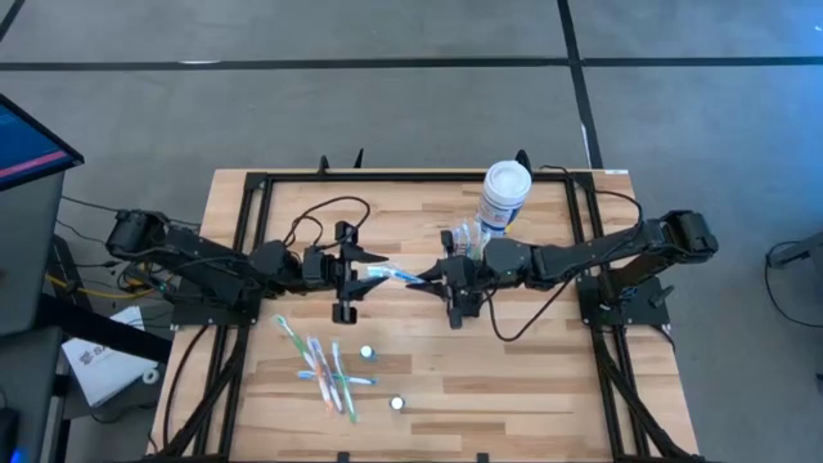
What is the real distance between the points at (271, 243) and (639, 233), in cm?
61.5
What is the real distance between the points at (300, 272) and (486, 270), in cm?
34.0
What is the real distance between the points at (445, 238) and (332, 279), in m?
0.222
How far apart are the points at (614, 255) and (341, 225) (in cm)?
46.9
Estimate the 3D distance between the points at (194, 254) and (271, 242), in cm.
13.1
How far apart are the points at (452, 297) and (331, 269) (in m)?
0.224
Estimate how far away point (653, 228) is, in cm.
66.1
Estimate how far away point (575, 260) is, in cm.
71.2
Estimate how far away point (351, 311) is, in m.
0.745
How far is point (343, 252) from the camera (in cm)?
74.1
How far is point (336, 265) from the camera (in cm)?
73.1
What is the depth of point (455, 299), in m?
0.759
